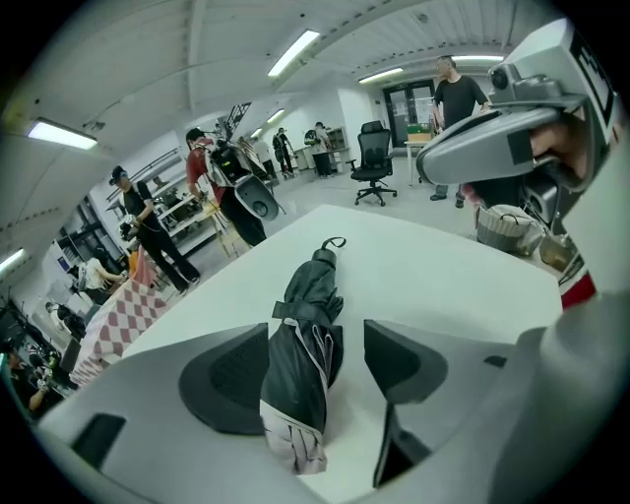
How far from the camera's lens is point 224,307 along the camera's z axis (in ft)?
0.817

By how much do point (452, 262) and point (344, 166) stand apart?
446.9 centimetres

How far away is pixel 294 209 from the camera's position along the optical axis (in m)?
2.672

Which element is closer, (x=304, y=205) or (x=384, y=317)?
(x=384, y=317)

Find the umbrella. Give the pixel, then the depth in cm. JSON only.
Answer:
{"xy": [300, 345], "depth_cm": 10.7}

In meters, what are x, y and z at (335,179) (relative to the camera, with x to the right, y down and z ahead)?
(0.477, -1.821, 3.584)

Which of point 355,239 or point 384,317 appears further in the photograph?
point 355,239

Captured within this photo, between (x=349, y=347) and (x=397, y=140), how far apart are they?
645.6cm

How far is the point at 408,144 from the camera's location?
1775 mm

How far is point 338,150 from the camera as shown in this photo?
3.601 metres

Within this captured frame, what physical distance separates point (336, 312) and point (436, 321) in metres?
0.120

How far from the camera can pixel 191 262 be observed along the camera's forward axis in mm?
2216

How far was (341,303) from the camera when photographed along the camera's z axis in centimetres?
17.0

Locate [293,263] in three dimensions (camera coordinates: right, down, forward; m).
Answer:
(-0.046, 0.026, 0.295)

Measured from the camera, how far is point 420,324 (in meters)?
0.140

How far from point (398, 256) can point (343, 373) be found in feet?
0.618

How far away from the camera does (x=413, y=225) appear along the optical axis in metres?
0.272

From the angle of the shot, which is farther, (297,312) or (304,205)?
(304,205)
